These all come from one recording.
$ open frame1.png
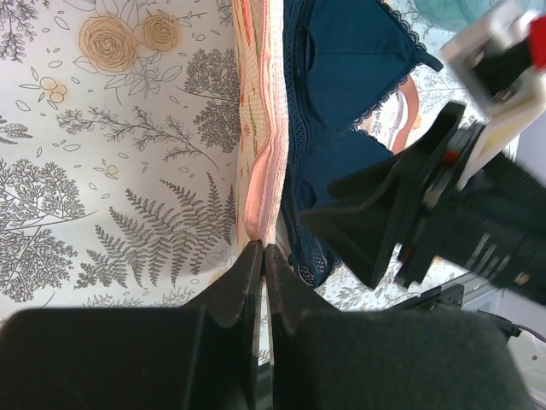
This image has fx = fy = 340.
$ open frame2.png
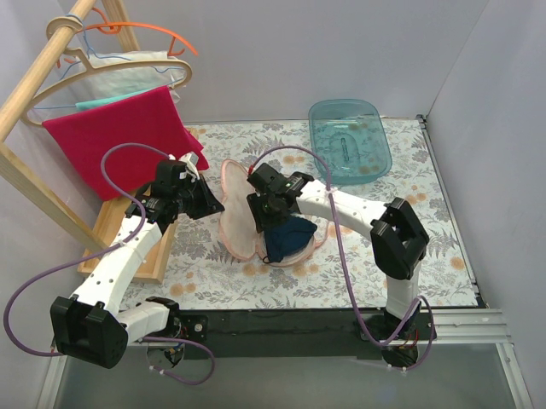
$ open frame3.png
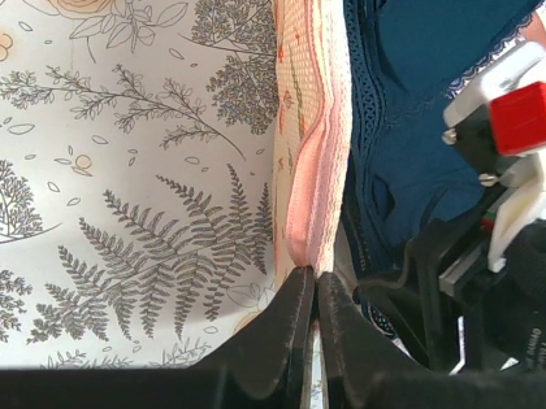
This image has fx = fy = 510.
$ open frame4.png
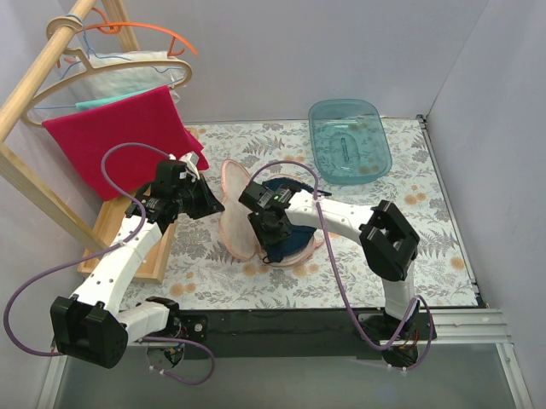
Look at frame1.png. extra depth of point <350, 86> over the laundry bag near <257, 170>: 178 mm.
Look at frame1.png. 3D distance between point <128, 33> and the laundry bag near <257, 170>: 185 mm.
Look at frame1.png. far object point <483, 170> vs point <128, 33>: Point <128, 33>.
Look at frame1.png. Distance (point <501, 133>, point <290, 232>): 203 mm.
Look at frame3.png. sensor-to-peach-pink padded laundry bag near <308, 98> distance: 138 mm.
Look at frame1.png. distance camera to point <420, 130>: 468 mm.
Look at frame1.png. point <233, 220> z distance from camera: 334 mm.
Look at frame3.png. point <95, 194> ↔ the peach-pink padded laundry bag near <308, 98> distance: 178 mm.
